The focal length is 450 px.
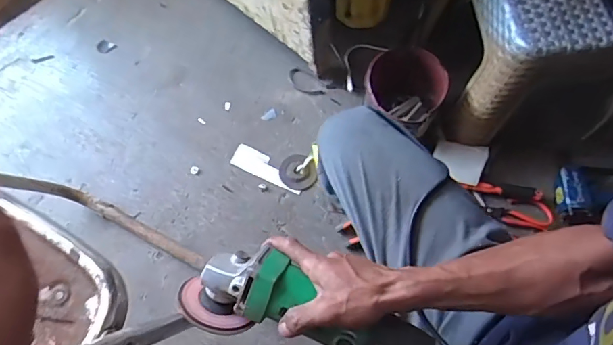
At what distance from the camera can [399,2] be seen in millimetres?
978

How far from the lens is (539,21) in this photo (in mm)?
650

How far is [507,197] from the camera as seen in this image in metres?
0.850

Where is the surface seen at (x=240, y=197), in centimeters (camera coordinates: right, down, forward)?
(-12.6, 4.9, 86.7)

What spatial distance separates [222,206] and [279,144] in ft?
0.553

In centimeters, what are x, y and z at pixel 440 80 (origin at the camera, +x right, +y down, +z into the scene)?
(24.7, -16.9, 83.9)

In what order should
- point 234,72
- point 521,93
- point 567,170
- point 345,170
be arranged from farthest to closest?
point 234,72 → point 567,170 → point 521,93 → point 345,170

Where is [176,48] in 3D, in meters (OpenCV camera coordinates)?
(-0.289, -0.275, 0.996)

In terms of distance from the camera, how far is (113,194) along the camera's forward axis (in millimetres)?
874

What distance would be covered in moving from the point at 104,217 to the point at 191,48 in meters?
0.408

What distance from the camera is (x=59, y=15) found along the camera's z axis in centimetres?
103.4

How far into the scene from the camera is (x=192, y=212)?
0.855 meters

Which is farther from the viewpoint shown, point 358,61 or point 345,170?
point 358,61

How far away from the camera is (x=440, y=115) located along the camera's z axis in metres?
0.872

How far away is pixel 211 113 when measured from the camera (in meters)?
0.937

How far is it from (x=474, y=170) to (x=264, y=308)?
0.538m

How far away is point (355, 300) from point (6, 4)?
4.265ft

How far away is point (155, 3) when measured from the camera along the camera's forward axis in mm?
1053

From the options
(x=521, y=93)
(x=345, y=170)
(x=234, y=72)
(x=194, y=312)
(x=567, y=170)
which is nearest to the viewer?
(x=194, y=312)

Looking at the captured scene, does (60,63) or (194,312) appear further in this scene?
(60,63)

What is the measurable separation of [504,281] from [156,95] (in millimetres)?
781

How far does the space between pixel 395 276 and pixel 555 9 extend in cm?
48.2

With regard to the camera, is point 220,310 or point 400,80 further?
point 400,80
